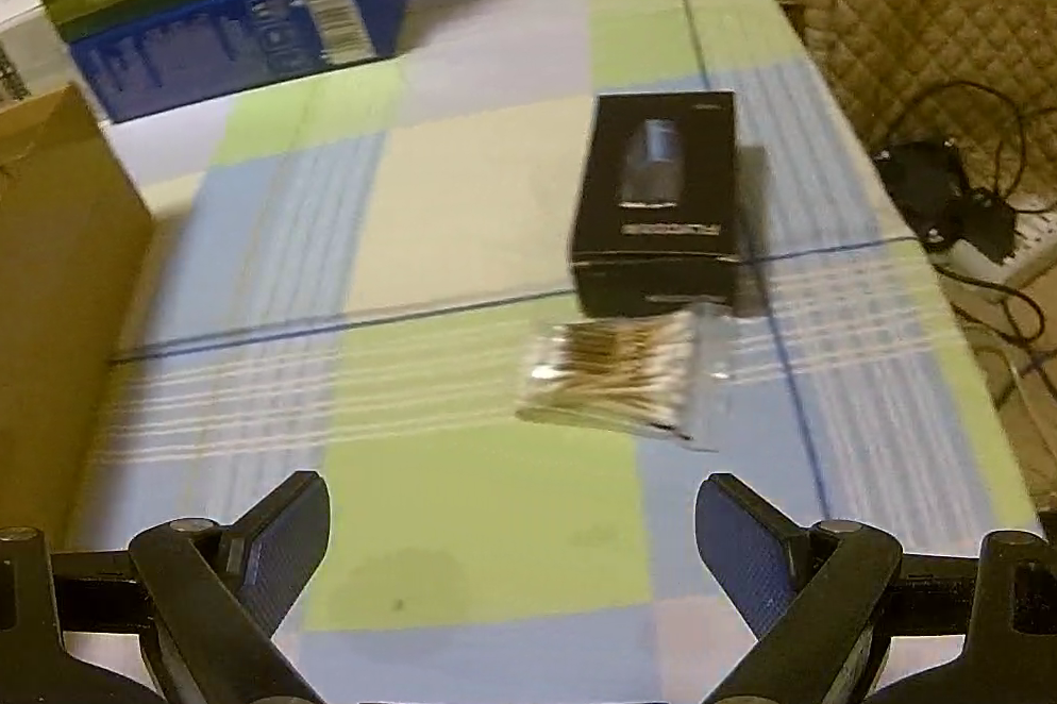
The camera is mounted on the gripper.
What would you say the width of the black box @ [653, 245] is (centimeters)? About 7.8 cm.
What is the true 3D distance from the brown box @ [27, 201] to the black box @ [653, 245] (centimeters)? About 34.0 cm.
